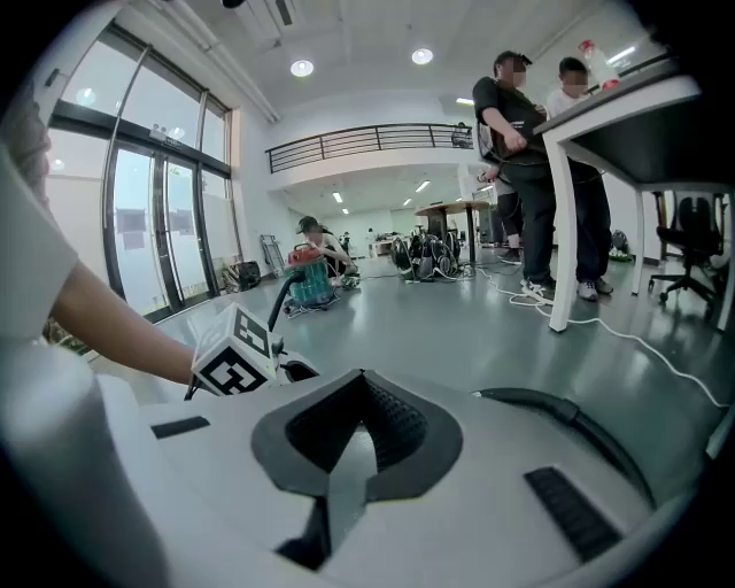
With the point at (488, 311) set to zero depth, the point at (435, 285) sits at 0.61 meters.
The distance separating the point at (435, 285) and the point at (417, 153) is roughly 4.46 meters.
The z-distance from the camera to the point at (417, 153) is 3.88 meters.
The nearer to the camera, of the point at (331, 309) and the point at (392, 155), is the point at (331, 309).
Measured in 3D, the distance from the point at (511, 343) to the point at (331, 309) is 1.03 meters.
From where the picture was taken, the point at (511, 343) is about 0.49 meters away.
